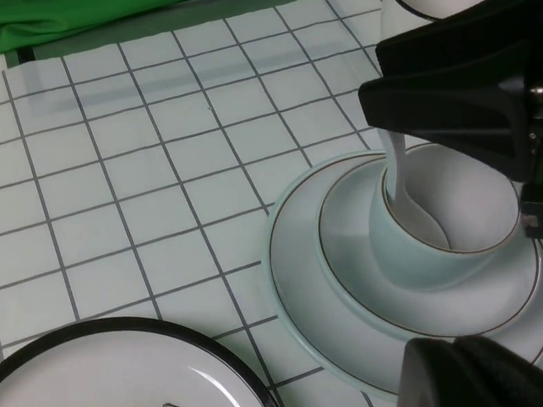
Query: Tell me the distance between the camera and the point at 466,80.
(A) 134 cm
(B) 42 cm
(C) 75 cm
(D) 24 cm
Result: D
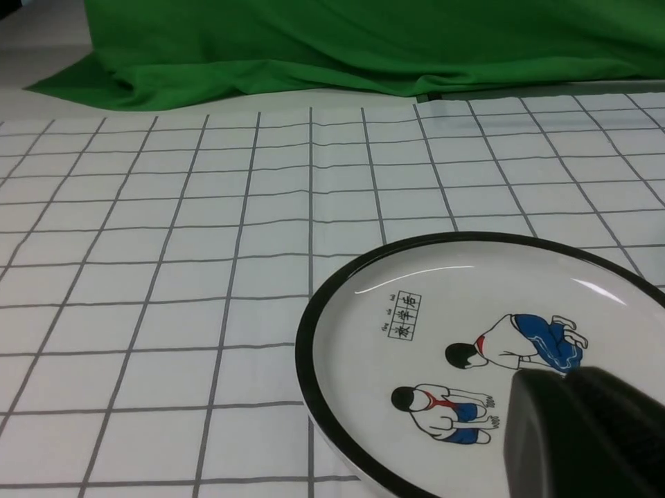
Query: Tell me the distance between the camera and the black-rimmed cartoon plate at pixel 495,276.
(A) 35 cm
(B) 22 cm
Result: A
